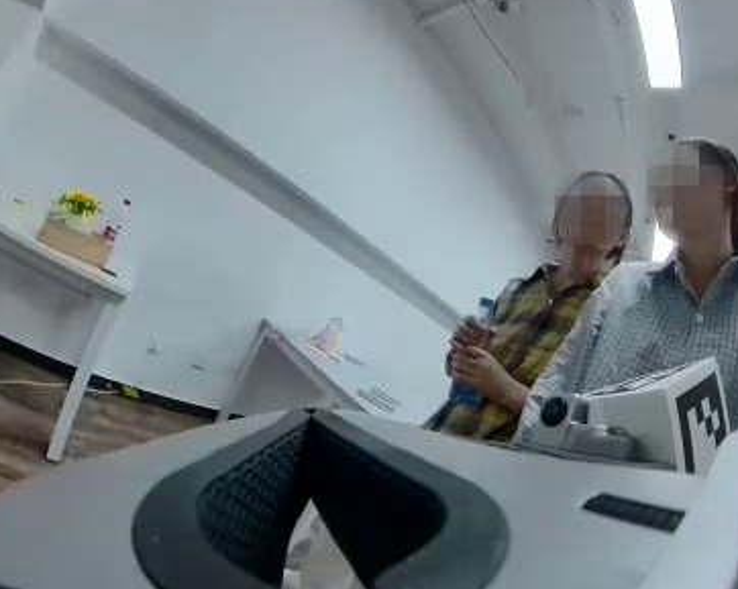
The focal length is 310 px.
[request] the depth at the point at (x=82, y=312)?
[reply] The depth is 42.9 inches.
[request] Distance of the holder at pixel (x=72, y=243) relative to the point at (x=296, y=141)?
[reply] 44.6 inches or so.
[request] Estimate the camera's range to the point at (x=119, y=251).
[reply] 42.9 inches from the camera.
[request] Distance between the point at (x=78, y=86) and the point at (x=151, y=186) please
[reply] That's roughly 23.3 inches.
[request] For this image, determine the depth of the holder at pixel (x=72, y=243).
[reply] Roughly 25.3 inches.
